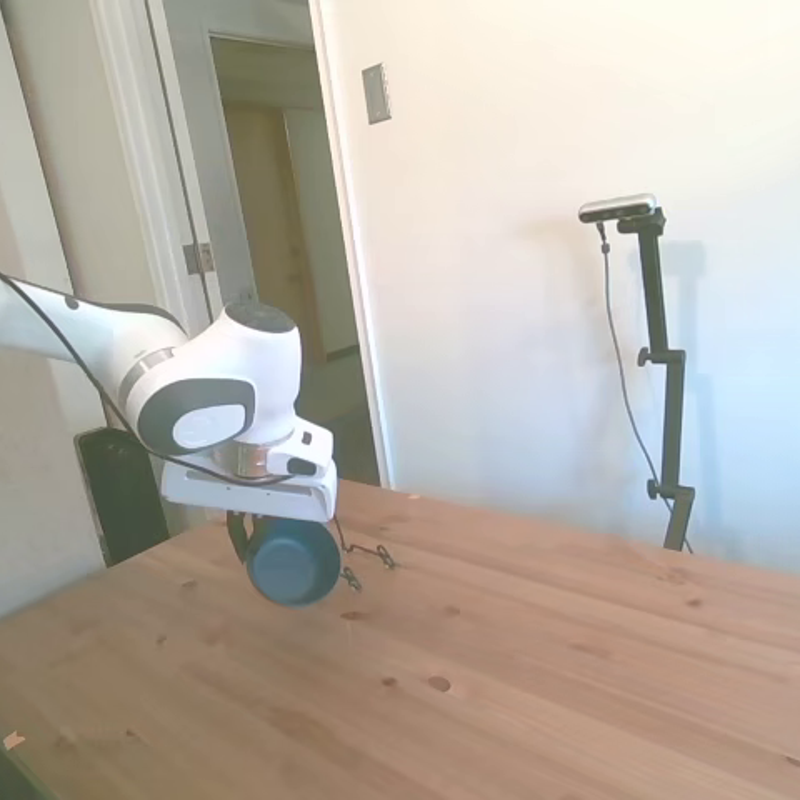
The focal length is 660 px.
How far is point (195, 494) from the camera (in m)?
0.745
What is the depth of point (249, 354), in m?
0.616
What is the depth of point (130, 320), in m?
0.643
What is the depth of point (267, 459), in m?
0.689
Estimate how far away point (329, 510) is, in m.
0.752
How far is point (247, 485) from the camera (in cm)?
74.1
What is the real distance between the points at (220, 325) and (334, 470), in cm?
22.1
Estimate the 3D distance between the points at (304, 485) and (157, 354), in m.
0.225
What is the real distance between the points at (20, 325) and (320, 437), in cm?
31.1
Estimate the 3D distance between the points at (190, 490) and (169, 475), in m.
0.030
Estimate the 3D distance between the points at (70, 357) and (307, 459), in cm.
24.9
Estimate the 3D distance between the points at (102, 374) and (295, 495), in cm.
24.1
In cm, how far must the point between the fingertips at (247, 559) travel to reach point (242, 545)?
3.6
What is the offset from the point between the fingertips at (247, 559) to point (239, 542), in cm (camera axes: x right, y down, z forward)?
-0.3, -2.8, -3.1
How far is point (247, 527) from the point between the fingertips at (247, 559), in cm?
6.3
